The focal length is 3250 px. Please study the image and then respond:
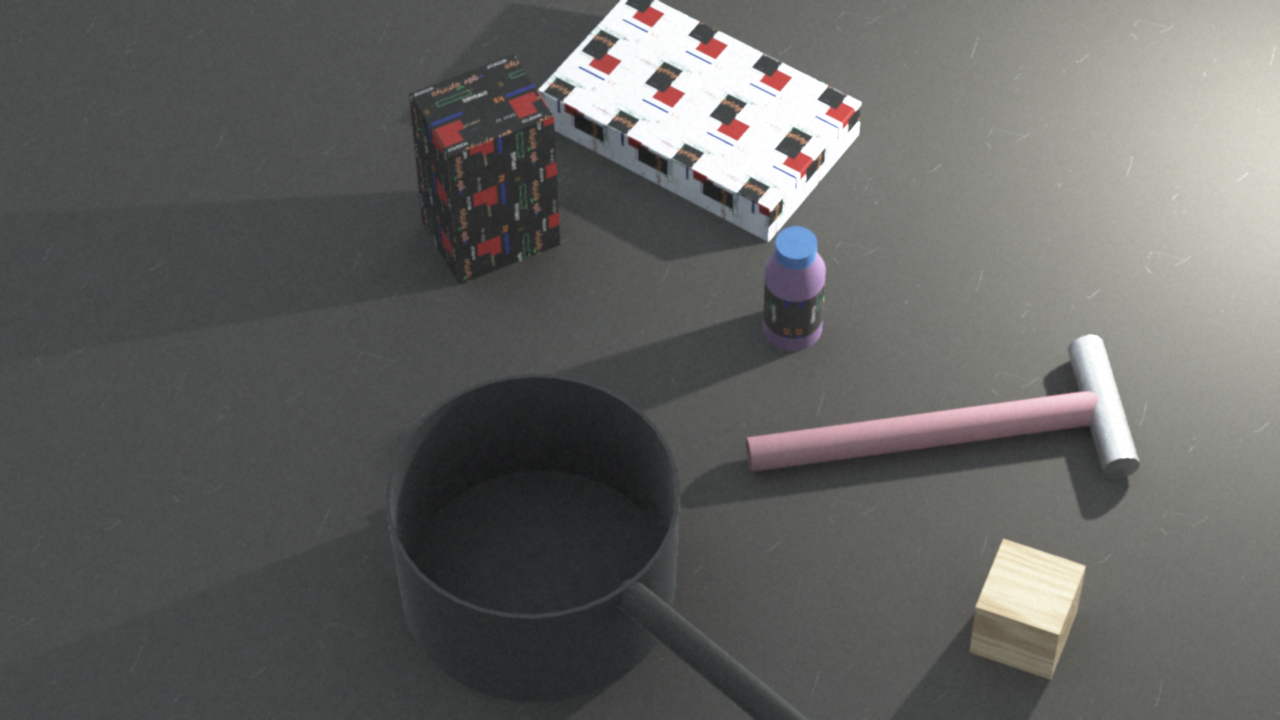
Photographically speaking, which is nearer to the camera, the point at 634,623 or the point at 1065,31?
the point at 634,623

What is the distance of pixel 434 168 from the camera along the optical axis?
238.2 centimetres

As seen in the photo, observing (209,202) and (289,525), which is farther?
(209,202)

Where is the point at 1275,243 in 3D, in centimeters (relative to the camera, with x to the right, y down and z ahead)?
(48.3, -8.9, 246.9)

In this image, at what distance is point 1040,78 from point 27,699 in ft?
3.049

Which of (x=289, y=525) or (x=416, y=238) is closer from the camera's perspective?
(x=289, y=525)

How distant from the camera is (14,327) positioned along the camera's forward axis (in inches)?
95.82

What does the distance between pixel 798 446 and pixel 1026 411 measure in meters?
0.168

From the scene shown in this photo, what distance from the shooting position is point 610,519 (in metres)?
2.321

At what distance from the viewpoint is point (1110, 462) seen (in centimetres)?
232.4

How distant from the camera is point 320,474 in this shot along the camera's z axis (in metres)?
2.352

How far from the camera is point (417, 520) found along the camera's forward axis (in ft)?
7.544

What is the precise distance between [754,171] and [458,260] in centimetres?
23.6

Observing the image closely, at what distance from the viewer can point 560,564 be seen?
2.299 m

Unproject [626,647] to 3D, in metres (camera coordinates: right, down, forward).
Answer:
(-0.009, 0.197, 2.220)

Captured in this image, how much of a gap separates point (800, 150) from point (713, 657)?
20.38 inches

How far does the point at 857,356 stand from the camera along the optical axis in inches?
94.87
